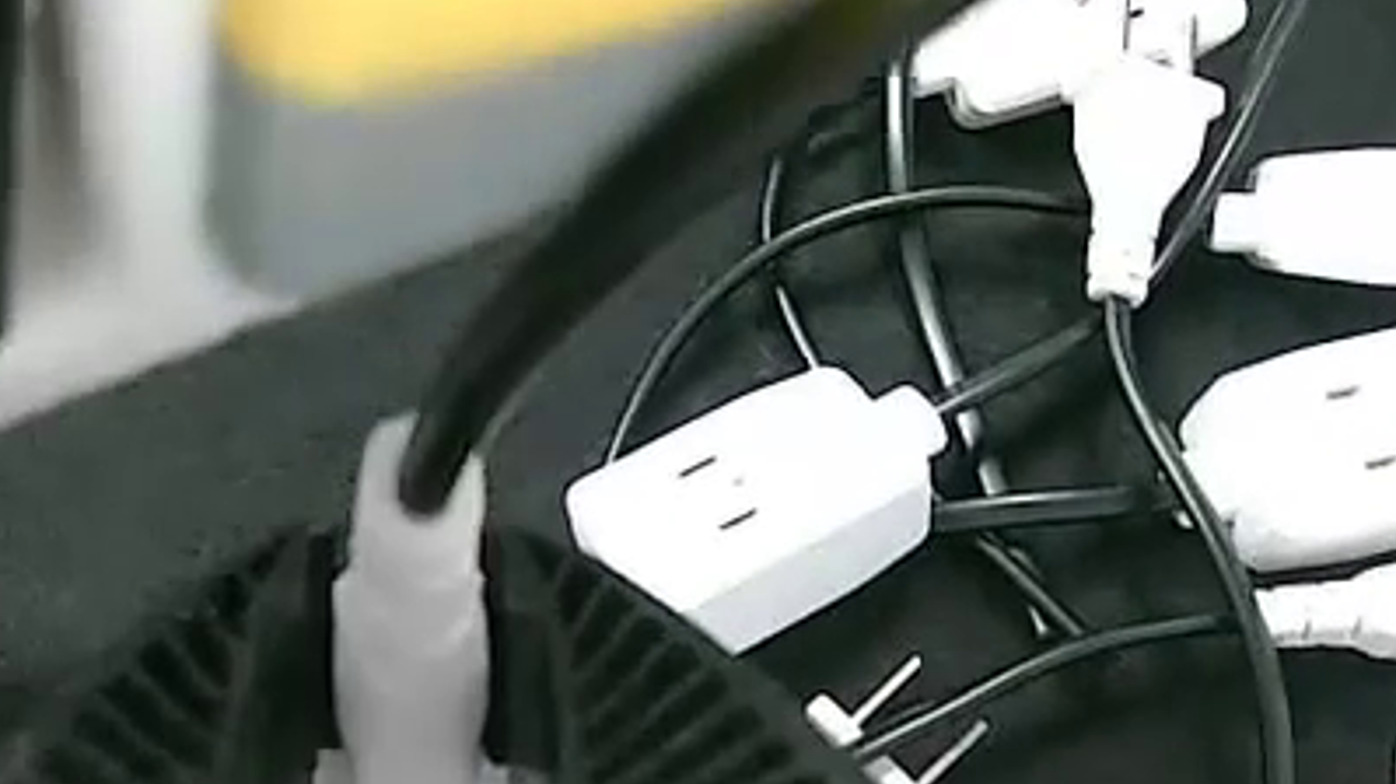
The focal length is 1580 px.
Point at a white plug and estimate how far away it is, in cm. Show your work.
Location: (404, 743)
Edges: (334, 661), (488, 661)
Span in pixels = 488 - 334 = 154 px
Real span: about 1.2 cm
Depth = focal length * real span / span in pixels = 1580 * 1.2 / 154 = 12.3 cm
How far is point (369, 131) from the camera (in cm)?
6.4
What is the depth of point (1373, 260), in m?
0.25
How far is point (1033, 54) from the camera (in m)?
0.27
